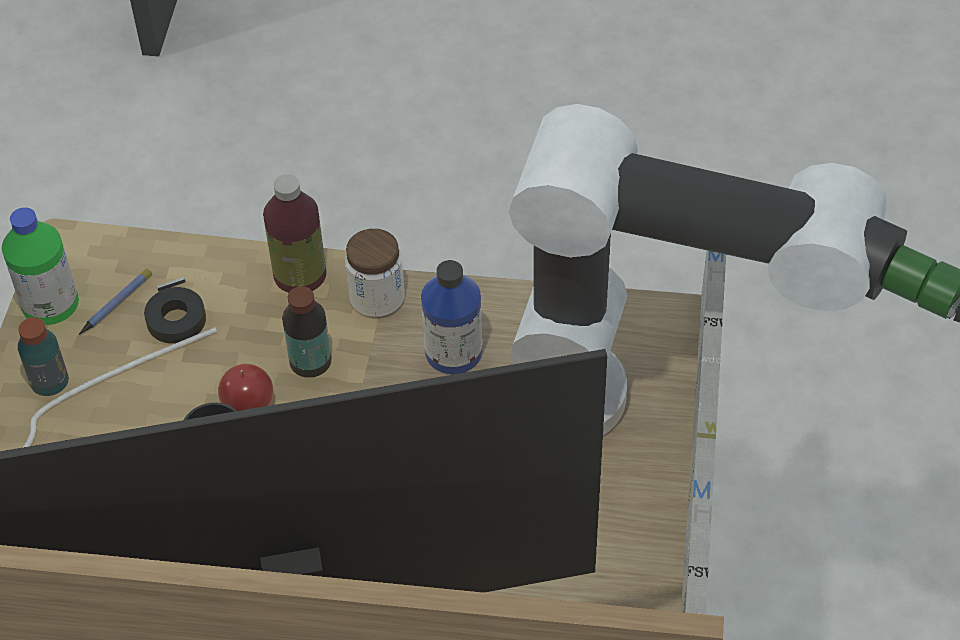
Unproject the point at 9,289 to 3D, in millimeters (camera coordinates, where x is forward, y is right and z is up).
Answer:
(3441, -855, 55)

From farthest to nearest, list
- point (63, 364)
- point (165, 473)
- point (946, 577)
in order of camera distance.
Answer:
point (946, 577)
point (63, 364)
point (165, 473)

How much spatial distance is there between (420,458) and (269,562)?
0.620 ft

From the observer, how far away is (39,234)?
219.7 cm

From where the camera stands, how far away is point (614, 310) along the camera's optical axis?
81.76 inches

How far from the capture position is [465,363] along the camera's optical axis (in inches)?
87.39

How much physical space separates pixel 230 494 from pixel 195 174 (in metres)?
2.01

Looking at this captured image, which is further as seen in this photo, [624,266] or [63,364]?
[624,266]

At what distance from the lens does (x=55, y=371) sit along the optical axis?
7.209 ft

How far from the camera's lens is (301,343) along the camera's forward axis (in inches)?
85.81

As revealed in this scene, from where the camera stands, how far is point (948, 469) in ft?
10.38

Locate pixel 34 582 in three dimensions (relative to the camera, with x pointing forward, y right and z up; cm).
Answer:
(156.9, -36.9, -21.7)

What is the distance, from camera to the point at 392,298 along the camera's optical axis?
2.26 m

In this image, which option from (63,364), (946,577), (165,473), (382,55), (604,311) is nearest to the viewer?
(165,473)

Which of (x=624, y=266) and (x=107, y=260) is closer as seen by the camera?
(x=107, y=260)

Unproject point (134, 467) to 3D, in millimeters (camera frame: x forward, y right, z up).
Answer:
(1612, -294, -125)

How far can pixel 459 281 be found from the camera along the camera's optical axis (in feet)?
6.99

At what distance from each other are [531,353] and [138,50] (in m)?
1.99

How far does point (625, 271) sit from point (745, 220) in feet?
5.02

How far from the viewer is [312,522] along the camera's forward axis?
1.73m

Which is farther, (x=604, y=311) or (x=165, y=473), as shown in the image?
(x=604, y=311)

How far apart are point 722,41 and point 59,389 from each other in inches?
77.19

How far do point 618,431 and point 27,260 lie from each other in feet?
2.34
